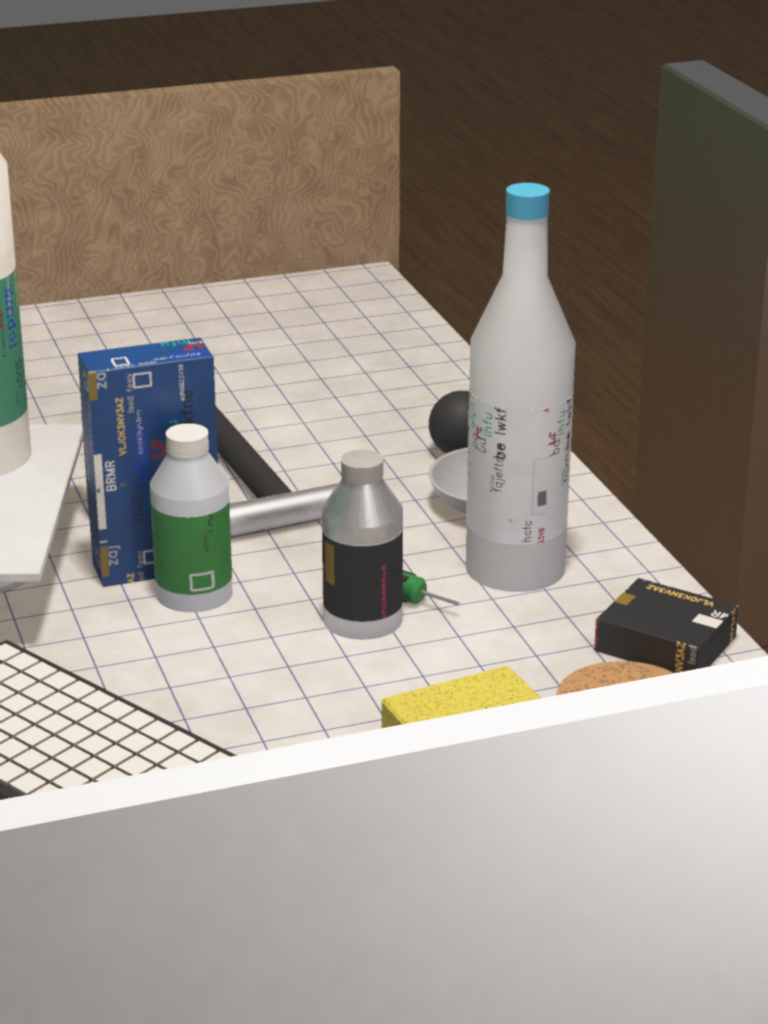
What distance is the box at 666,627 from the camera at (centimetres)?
148 centimeters.

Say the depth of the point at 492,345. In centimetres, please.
150 centimeters.

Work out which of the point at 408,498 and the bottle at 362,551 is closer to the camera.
The bottle at 362,551.

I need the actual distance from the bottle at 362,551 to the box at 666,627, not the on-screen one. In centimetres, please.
22 centimeters.

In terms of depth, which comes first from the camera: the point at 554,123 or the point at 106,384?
The point at 106,384.

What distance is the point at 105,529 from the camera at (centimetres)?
157 centimeters.

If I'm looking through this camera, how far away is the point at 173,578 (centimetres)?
154 centimeters.

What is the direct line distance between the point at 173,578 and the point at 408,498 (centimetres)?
25 centimeters.

